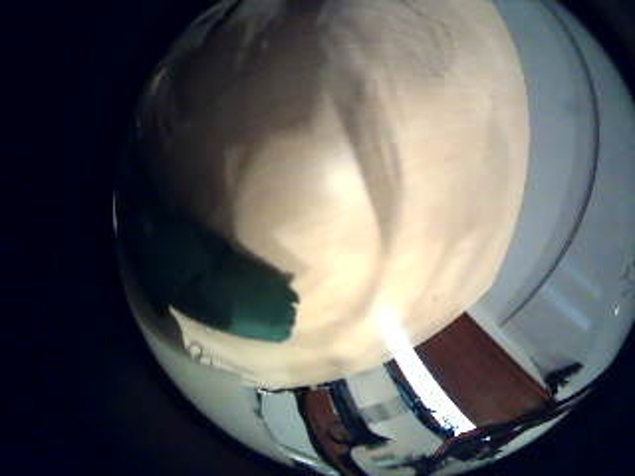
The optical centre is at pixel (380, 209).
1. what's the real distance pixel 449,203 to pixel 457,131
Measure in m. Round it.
0.04 meters
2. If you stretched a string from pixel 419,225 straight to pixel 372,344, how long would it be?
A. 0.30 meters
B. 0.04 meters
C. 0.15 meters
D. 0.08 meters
C.
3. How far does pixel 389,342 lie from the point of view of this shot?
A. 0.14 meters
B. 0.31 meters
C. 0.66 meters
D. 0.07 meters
A.
